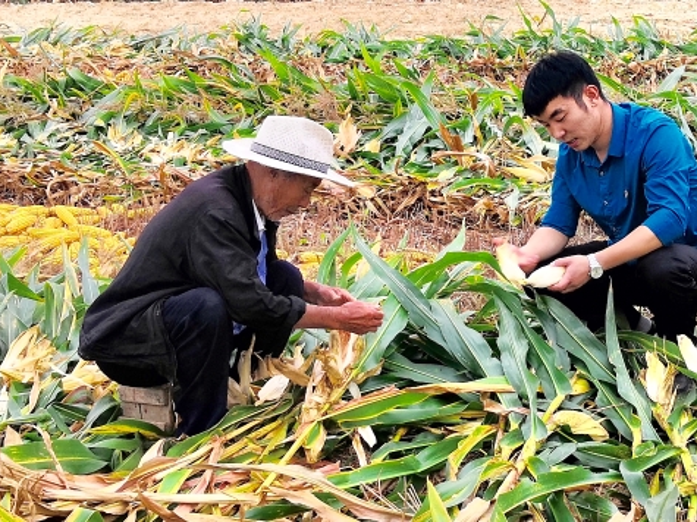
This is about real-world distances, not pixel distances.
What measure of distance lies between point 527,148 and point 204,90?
92.8 inches

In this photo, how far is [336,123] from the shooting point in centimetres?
609

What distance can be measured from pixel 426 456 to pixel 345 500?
0.30 meters

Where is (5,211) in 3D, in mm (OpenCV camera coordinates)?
(-1607, -230, 4807)

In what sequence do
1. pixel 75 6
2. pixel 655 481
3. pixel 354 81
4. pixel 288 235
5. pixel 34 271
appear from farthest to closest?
pixel 75 6, pixel 354 81, pixel 288 235, pixel 34 271, pixel 655 481

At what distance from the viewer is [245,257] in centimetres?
250

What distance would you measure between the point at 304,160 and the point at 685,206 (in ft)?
3.48

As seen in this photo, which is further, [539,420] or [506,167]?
[506,167]

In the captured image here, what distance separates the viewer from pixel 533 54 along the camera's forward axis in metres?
7.67

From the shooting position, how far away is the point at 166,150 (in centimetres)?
591

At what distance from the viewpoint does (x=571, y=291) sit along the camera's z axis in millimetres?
2871

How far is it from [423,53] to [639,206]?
16.1ft

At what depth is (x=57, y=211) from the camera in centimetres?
470

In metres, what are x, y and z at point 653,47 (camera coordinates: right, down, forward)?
(2.30, -1.61, 7.56)

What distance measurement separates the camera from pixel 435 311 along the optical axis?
2818 mm

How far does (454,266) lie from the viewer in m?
3.39

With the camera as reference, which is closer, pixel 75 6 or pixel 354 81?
pixel 354 81

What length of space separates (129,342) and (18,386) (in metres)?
0.55

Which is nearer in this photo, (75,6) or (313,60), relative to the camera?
(313,60)

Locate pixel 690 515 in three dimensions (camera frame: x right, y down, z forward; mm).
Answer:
(757, 564, 2224)

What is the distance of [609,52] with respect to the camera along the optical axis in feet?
24.7

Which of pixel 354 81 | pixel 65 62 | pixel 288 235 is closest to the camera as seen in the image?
pixel 288 235

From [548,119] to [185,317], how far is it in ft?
3.64
